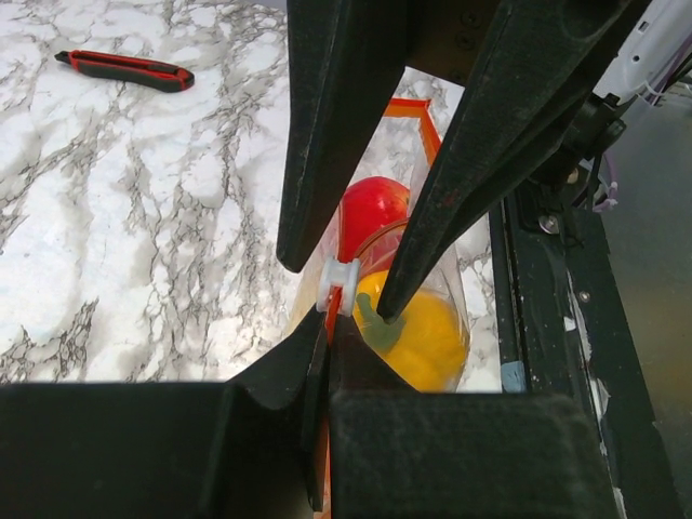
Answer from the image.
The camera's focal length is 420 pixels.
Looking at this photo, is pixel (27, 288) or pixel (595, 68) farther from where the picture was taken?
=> pixel (27, 288)
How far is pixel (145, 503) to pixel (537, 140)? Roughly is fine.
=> 5 inches
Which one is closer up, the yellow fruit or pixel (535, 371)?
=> the yellow fruit
